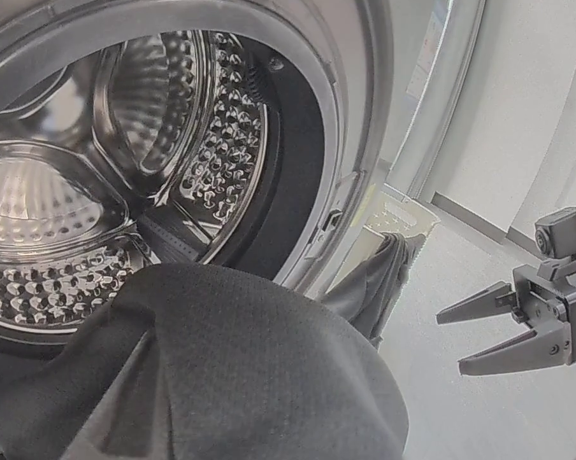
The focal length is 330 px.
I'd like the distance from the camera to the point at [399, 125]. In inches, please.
14 in
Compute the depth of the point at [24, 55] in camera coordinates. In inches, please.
3 in
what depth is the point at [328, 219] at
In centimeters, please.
35 cm
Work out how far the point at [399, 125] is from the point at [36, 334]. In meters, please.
0.41 m
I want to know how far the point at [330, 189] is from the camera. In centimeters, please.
31 cm
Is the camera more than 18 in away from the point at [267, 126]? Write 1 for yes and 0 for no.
0
